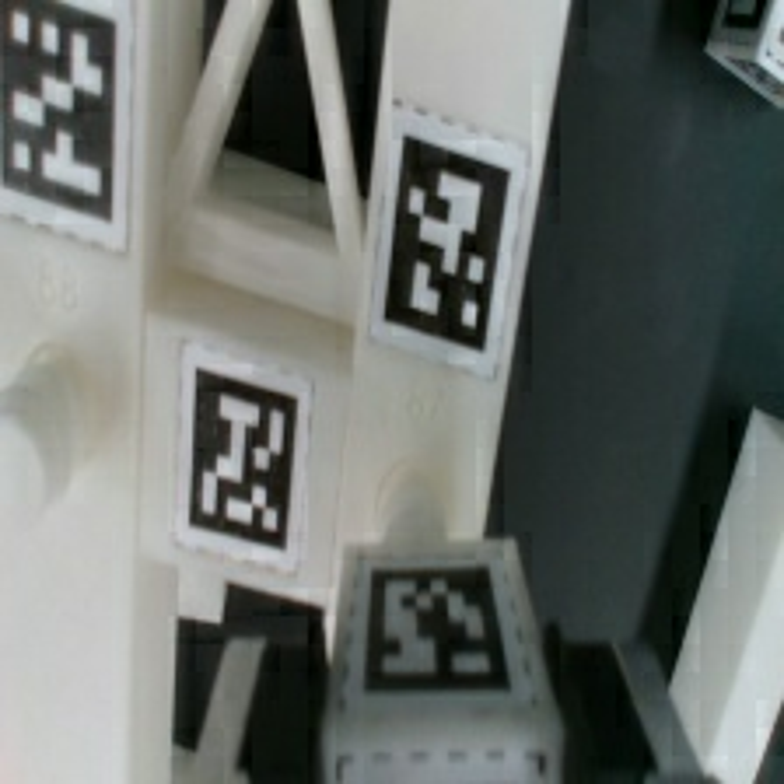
1. For my lab report, what is the width of the small tagged block at (243,425)?
around 0.027 meters
2. Say the depth of the small tagged block at (243,425).
around 0.116 meters
